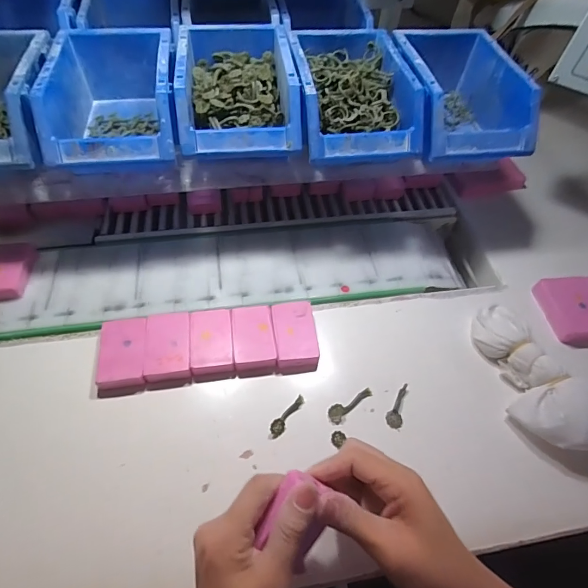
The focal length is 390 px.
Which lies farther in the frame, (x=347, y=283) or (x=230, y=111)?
(x=347, y=283)

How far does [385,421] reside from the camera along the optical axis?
15.02 inches

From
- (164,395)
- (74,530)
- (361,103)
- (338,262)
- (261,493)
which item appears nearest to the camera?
(261,493)

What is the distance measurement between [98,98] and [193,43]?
141 mm

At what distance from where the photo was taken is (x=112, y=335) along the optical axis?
0.404 m

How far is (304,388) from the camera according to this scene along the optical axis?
39.7 cm

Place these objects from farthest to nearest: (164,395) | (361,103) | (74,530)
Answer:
(361,103) → (164,395) → (74,530)

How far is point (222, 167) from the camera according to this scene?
42.9 cm

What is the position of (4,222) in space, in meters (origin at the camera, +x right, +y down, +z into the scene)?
(-0.366, -0.091, 0.493)

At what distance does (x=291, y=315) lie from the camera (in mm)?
427

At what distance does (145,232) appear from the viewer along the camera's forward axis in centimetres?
51.7

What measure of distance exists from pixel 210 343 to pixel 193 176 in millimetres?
180

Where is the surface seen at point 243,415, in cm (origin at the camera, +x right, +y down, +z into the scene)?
(-4.9, 11.7, 37.6)

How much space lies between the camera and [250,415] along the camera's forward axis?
1.238ft

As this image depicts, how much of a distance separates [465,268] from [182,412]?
1.321ft

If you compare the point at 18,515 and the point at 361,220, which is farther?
the point at 361,220

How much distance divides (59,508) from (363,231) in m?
0.436

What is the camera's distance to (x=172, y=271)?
467 mm

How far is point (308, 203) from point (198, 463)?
0.368 metres

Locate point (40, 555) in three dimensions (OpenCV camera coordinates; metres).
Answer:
(-0.200, 0.206, 0.308)

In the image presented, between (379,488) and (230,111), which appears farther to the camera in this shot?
(230,111)

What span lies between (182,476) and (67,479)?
0.325 ft

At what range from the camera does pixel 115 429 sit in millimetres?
369
